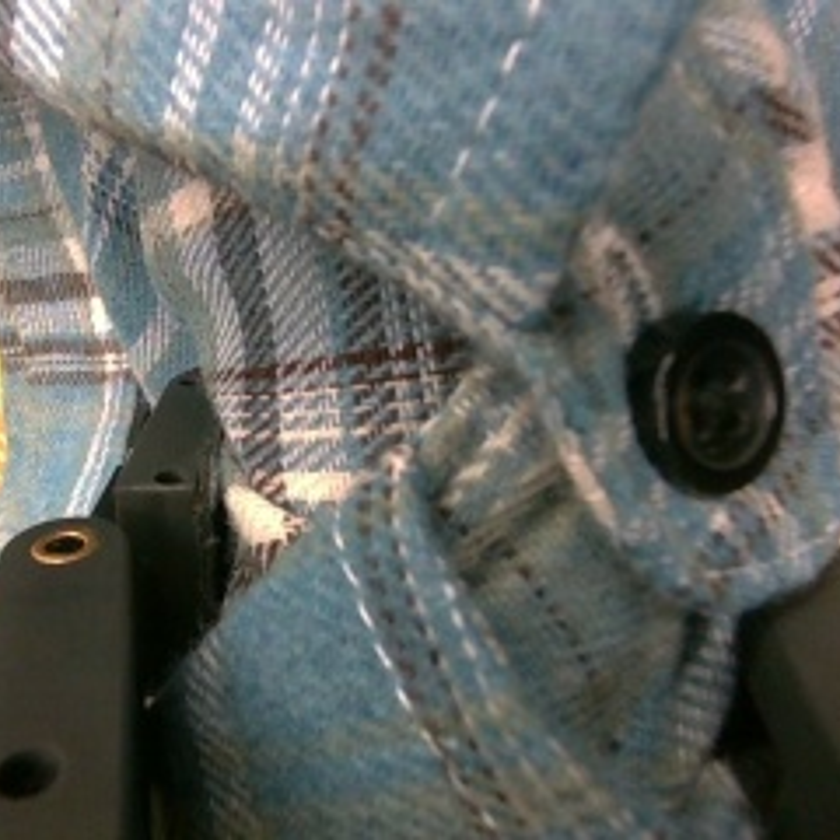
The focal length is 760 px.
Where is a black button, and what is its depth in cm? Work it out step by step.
Location: (708, 393)
Endpoints: (696, 316), (721, 492)
Size in the image = sqrt((721 - 696)^2 + (492 - 316)^2) = 178 px
True size ≈ 1.4 cm
Distance = focal length * true size / size in the image = 760 * 1.4 / 178 = 6.0 cm
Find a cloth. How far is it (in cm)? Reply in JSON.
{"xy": [397, 684], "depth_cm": 5.7}
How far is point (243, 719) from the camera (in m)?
0.065
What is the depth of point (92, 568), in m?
0.075
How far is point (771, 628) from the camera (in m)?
0.064
